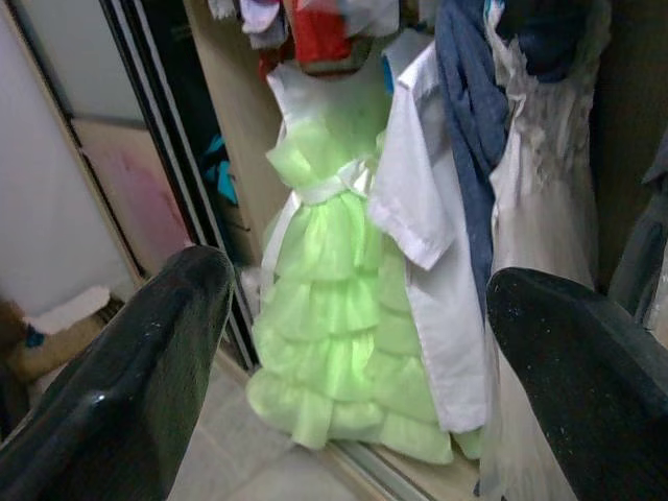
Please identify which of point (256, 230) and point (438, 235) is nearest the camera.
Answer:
Point (438, 235).
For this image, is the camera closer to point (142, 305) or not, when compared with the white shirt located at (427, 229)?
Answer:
Yes.
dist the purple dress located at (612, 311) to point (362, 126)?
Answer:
Purple dress not found.
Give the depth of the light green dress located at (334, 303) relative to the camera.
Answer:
68.5 cm.
